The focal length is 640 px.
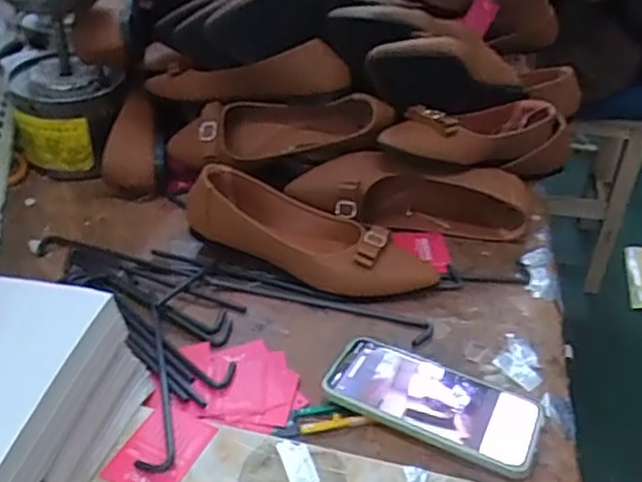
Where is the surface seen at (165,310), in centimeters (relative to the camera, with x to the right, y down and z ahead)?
(-14.6, 6.5, 60.3)

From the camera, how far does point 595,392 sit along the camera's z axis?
1.670 m

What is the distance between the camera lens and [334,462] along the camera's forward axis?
468 mm

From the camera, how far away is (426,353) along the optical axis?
56.5 cm

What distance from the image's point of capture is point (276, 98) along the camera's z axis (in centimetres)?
72.6

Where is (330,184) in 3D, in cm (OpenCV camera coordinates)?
(1.0, -6.0, 68.6)

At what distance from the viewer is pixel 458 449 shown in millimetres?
475

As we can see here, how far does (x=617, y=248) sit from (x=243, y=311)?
1606 mm

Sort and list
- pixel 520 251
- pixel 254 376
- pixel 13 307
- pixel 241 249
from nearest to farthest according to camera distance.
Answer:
pixel 13 307
pixel 254 376
pixel 241 249
pixel 520 251

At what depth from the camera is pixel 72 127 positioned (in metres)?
0.735

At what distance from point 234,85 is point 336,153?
0.138 m

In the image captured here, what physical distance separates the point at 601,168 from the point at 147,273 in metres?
1.789

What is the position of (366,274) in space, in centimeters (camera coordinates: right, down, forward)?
(4.3, 3.2, 61.3)

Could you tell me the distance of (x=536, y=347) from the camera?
0.577 meters

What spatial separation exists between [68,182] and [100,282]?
0.186 metres

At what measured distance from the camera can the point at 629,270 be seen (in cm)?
185.3

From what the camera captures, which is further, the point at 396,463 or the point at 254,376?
the point at 254,376

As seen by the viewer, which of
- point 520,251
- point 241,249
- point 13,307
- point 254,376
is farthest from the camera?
point 520,251

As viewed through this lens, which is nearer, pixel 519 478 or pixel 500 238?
pixel 519 478

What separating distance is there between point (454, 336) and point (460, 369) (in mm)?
40

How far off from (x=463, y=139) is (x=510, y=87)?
167mm

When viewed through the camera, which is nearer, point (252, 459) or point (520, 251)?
point (252, 459)

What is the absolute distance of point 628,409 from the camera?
5.440 ft
